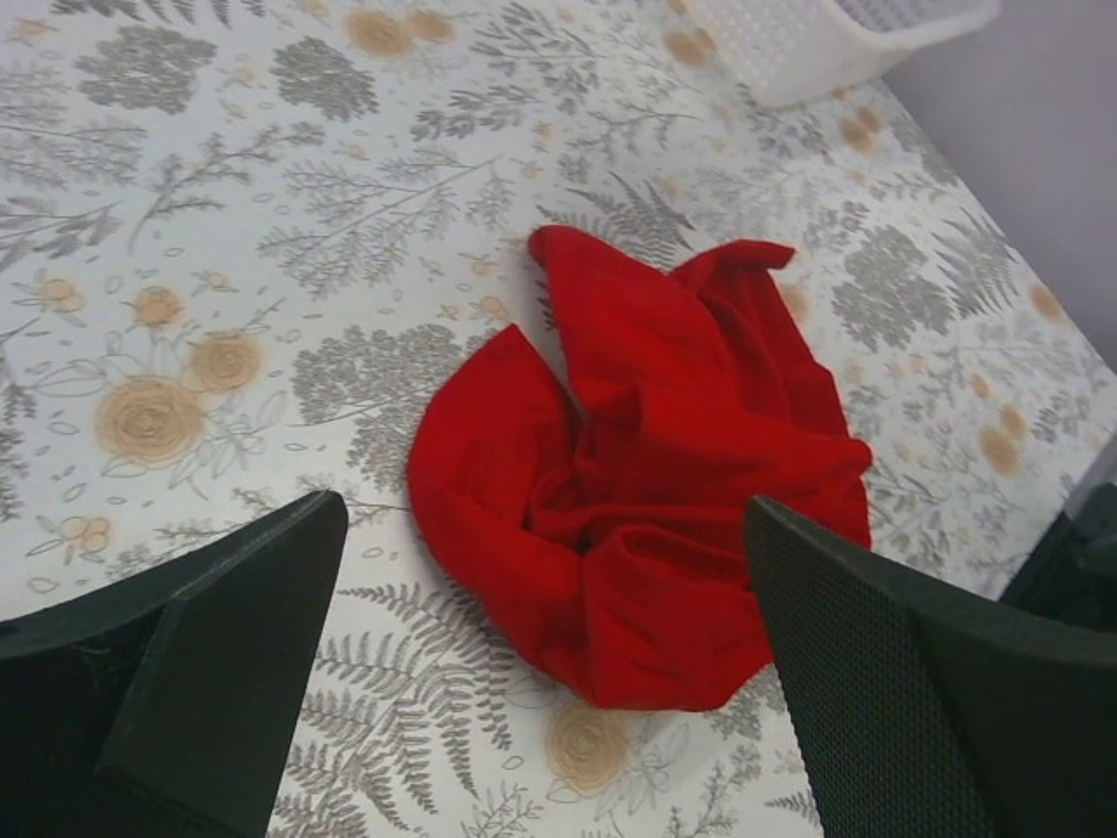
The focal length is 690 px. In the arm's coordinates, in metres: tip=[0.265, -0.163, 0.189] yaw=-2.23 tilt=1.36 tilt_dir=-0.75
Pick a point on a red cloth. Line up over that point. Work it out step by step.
Red cloth: at (590, 522)
Where the gripper would land: (383, 634)
Gap right in the picture: about 0.076 m
Gap up in the picture: about 0.045 m
Picture right, in the arm's axes = (cos(yaw), sin(yaw)) = (cos(-2.23), sin(-2.23)) = (-0.612, -0.790)
Picture up, in the arm's axes = (-sin(yaw), cos(yaw)) = (0.790, -0.612)
Move = gap right * picture right + gap up * picture up = 0.076 * (-0.612, -0.790) + 0.045 * (0.790, -0.612) = (-0.011, -0.088) m
Goal = tip + move = (0.265, -0.163) + (-0.011, -0.088) = (0.254, -0.251) m
Length of the move = sqrt((-0.011)^2 + (-0.088)^2) = 0.089 m
Lined up to begin with (within 0.02 m)? 0.089 >= 0.02, so no
